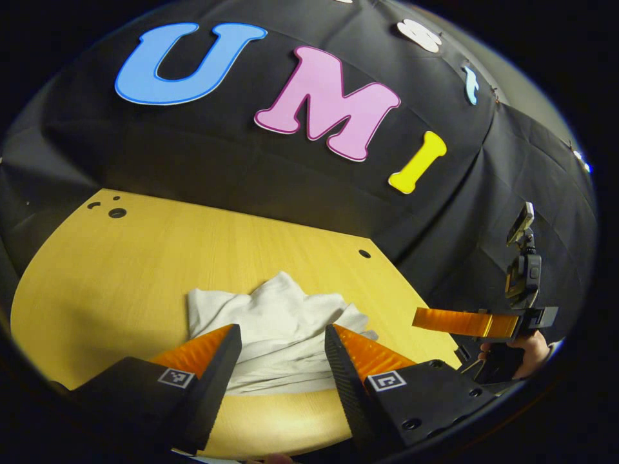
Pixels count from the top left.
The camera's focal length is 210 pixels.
Q1. Work out how far the wooden table located at (121, 270) is from the camera's viewpoint. Reply in plain English.
A1. It's roughly 0.252 metres from the lens.

Q2. What's the distance between point (294, 96) and the wooden table located at (121, 270)? Reply in plain English.
A2. About 0.540 metres apart.

Q3. distance from camera to point (171, 253)? Reply in plain English.
A3. 0.357 metres or so.

